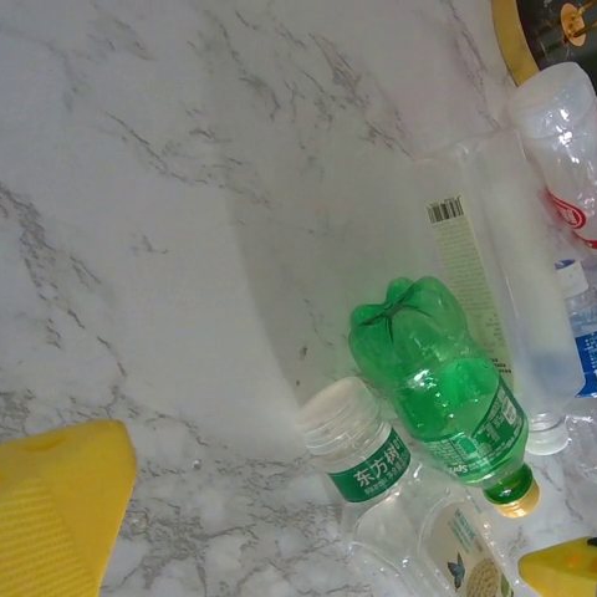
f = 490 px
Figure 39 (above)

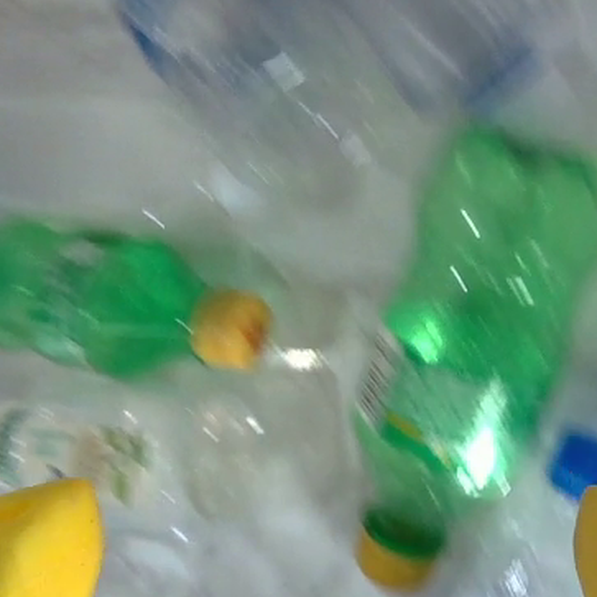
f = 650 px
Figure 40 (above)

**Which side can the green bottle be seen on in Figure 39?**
right

